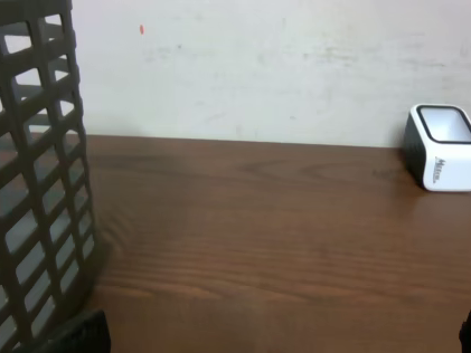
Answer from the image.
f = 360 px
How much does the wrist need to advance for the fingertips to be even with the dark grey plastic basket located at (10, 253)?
Still 9 cm.
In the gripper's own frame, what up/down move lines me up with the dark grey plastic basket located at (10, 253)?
It's 4 cm down.
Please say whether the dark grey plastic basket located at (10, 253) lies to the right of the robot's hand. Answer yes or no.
no
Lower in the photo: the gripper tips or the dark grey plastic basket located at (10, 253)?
In the photo, the gripper tips appear lower than the dark grey plastic basket located at (10, 253).
